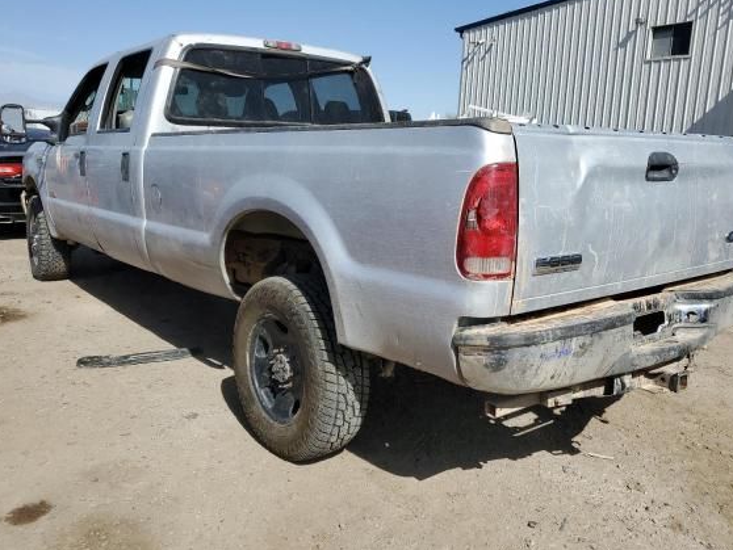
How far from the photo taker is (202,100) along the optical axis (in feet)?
13.6

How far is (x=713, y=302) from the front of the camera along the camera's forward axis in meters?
2.76

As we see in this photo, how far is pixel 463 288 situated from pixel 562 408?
184 cm

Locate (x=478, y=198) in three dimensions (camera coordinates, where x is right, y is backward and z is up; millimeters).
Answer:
(358, -2037, 243)

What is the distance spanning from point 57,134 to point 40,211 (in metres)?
1.10

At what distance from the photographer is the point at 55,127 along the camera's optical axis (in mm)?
5469

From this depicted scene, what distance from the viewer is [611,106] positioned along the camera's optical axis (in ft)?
55.5

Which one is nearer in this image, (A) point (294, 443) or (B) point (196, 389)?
(A) point (294, 443)

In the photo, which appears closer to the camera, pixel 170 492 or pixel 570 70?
pixel 170 492

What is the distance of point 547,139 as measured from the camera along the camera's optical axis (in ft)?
7.00

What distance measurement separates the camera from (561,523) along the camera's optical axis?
8.38ft

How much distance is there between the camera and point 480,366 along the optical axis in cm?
209

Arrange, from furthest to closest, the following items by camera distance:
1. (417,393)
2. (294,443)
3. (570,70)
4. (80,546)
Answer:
(570,70)
(417,393)
(294,443)
(80,546)

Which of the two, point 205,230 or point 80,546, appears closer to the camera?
point 80,546

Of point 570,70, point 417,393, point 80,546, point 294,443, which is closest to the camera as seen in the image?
point 80,546

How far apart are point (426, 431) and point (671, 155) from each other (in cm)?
176

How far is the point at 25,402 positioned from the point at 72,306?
215 centimetres

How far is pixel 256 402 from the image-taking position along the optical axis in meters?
3.12

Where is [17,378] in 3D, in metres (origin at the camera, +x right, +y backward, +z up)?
(-2.13, -3.96, -0.63)

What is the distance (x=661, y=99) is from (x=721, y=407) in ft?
46.8

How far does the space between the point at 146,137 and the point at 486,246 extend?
8.57 ft

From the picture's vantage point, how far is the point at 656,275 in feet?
8.62

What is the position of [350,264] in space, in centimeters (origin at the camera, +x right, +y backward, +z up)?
(-6, -245, 4)
